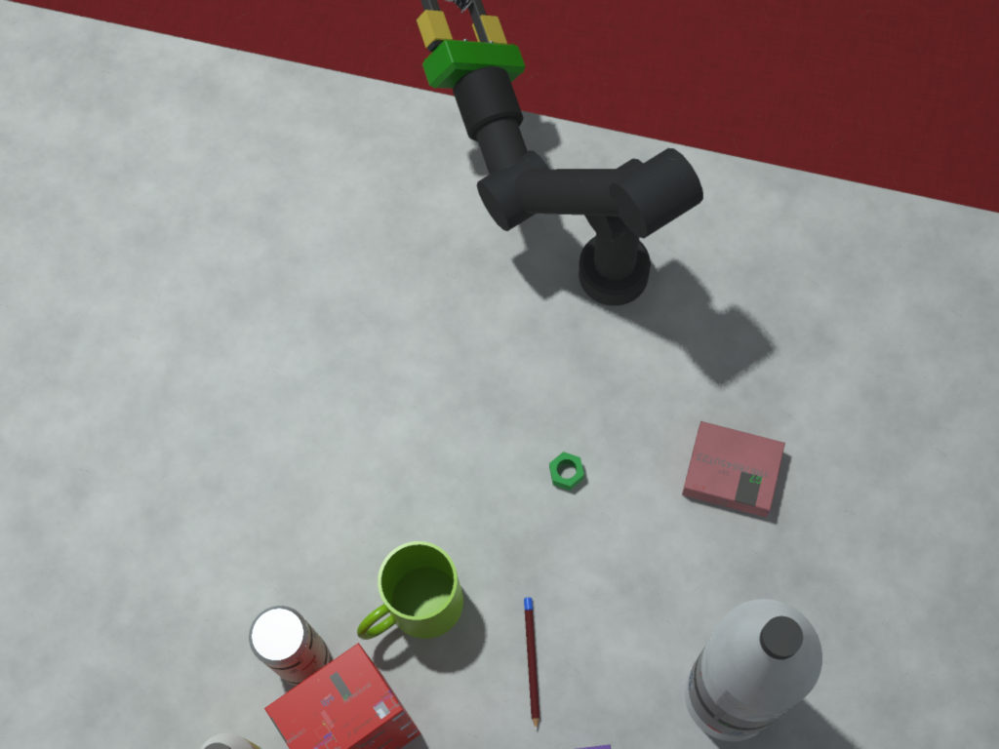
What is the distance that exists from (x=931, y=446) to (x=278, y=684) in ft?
2.285

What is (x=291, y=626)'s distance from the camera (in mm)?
1200

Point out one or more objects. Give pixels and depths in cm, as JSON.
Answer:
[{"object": "can", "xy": [288, 644], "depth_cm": 119.5}, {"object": "nut", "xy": [566, 460], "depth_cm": 137.5}]

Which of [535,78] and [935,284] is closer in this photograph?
[935,284]

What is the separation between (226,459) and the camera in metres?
1.400

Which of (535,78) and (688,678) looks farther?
(535,78)

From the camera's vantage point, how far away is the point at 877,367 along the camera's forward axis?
1.413m

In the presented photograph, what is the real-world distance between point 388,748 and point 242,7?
1.853 meters

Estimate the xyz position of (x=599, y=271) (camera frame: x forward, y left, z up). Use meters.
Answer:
(1.420, -0.105, 0.108)

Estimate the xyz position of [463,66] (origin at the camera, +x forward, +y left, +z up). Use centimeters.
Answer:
(134.7, 3.5, 30.6)

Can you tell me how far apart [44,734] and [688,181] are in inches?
31.66

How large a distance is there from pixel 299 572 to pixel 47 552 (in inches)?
10.22

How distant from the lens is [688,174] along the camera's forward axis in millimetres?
1188

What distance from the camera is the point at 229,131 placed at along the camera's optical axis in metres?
1.542

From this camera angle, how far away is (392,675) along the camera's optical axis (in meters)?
1.315

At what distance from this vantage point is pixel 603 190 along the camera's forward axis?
1.231 m

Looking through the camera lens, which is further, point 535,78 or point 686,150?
point 535,78

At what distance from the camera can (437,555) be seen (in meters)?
1.285
